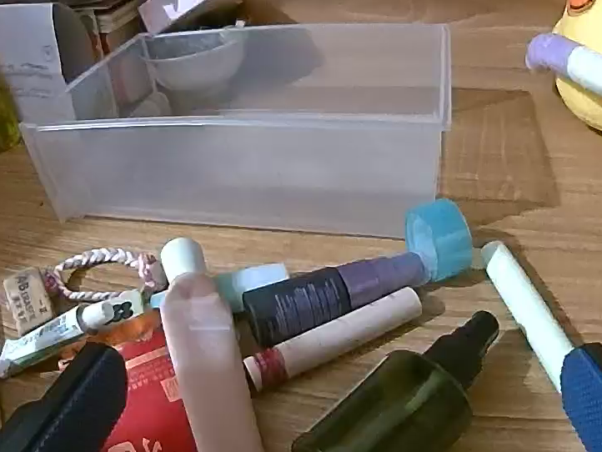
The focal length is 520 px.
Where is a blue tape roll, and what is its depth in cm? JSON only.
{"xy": [440, 240], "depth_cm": 23.4}
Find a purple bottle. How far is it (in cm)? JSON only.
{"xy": [336, 294], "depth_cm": 22.4}
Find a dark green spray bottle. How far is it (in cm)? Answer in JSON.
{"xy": [394, 428], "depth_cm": 15.0}
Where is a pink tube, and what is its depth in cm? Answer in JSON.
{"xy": [219, 394], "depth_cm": 18.3}
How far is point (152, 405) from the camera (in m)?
0.182
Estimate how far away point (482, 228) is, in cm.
28.5
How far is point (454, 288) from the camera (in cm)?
24.9
